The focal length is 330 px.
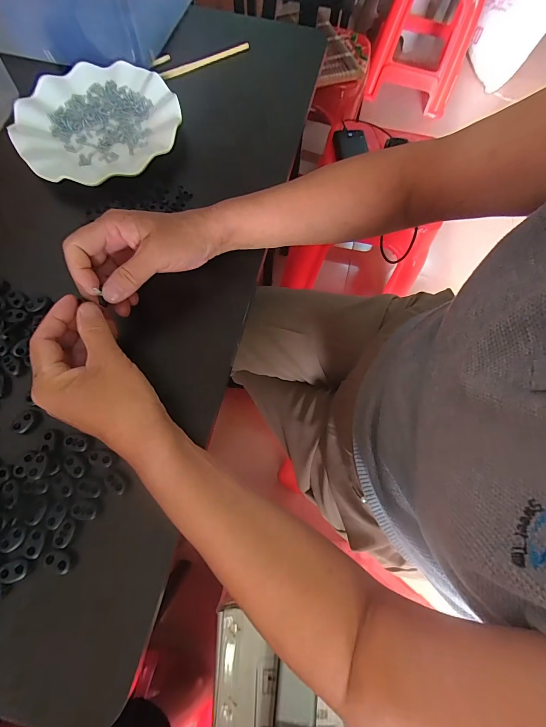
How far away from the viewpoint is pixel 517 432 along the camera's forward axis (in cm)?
19.3

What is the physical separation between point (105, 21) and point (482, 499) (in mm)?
620

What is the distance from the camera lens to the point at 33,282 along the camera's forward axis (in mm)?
334

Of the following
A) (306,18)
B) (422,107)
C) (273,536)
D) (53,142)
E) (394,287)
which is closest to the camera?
(273,536)

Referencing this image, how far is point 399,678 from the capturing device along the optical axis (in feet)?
0.622

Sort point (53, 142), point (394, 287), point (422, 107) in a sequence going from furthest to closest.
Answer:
point (422, 107) → point (394, 287) → point (53, 142)

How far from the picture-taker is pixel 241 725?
1.599 feet

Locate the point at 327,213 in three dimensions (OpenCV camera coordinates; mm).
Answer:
(54, -150, 318)

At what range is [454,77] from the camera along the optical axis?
137.1cm

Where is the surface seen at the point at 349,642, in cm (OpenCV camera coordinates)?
(4.7, 17.1, 21.9)

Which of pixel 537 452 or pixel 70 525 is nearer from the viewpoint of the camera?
pixel 537 452

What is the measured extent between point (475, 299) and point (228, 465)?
82.2cm

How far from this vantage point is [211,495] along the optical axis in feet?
0.781

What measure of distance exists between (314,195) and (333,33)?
105.0 centimetres

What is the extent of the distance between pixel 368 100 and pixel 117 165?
1.590m

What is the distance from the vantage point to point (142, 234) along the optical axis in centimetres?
26.7

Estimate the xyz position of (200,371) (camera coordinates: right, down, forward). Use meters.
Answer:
(-0.087, 0.008, 0.398)

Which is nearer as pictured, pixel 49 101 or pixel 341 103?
pixel 49 101

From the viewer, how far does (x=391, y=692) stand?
0.631 ft

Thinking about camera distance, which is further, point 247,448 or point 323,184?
point 247,448

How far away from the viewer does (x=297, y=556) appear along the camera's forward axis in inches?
9.51

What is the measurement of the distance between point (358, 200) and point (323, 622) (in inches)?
13.46

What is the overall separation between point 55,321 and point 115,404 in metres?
0.085
